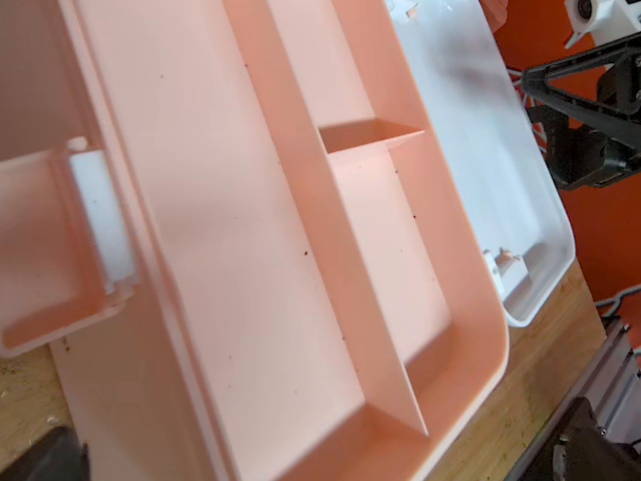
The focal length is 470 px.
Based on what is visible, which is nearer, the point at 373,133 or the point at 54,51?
the point at 54,51

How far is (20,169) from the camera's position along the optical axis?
110mm

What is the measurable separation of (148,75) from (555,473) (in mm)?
482

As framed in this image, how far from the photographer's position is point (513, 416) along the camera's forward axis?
0.452 meters

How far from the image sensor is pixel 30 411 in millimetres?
211

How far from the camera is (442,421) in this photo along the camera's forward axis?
0.620 feet

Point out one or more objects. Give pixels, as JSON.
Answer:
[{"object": "flipped-out latch", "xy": [30, 241]}]

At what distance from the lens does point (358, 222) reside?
0.211m

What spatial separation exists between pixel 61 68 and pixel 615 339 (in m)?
0.735

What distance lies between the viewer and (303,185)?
0.183 meters

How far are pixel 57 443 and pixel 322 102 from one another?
161mm

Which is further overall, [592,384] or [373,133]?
[592,384]

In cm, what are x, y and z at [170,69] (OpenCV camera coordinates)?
(-5.0, -5.4, 15.5)

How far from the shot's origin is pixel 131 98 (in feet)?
0.484

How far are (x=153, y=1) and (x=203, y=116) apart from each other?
0.040m

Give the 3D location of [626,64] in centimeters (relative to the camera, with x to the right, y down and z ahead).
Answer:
(19.8, -10.7, 29.4)

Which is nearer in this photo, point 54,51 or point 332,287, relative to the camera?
point 54,51

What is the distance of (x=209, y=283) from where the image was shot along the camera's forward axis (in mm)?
158
